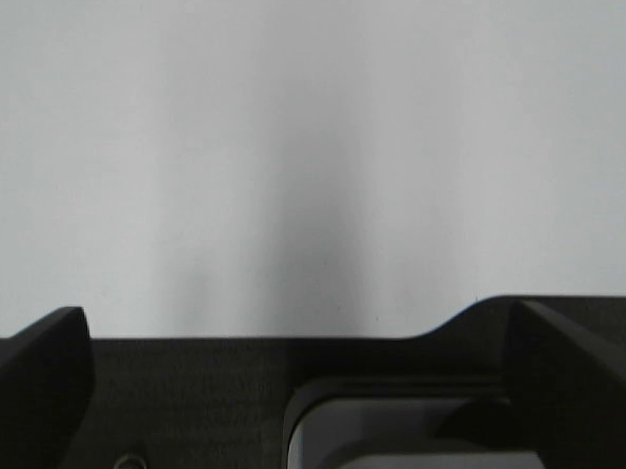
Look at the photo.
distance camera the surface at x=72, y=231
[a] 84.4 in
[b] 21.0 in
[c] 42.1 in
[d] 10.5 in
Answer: d
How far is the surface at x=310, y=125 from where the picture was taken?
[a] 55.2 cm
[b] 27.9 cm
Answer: b
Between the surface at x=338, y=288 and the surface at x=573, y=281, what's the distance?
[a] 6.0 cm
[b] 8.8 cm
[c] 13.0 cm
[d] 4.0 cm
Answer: c
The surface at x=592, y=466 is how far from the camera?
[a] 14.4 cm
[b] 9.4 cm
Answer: b
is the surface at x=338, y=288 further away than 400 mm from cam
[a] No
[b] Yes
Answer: a
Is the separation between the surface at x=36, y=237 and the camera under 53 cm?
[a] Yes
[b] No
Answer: a
